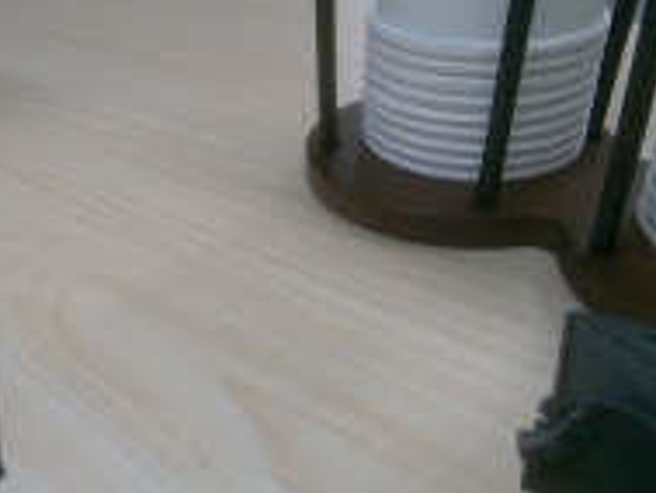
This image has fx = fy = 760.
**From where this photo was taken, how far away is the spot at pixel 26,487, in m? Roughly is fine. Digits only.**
0.16

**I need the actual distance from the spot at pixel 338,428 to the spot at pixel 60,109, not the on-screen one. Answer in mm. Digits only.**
239

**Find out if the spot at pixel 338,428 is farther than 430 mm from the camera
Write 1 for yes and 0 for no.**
0

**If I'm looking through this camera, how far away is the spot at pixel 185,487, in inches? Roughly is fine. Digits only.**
6

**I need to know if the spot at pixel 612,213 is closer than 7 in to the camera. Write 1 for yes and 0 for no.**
0

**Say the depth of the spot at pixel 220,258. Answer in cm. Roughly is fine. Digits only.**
24

